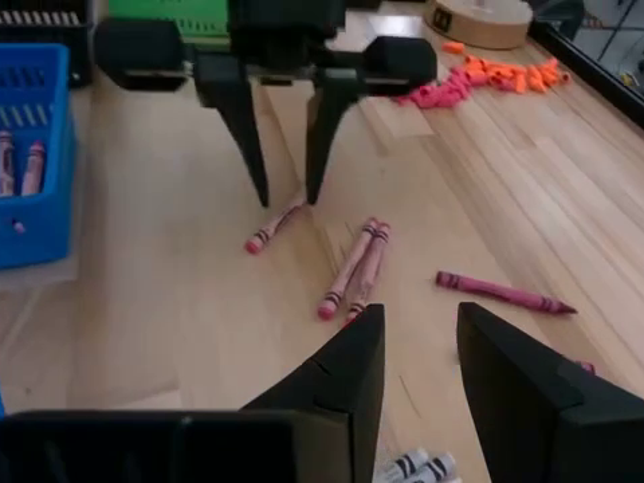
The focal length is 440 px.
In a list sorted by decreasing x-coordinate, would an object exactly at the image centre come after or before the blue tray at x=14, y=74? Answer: Before
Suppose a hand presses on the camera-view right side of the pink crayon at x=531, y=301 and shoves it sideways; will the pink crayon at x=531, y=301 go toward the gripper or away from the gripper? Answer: Toward the gripper
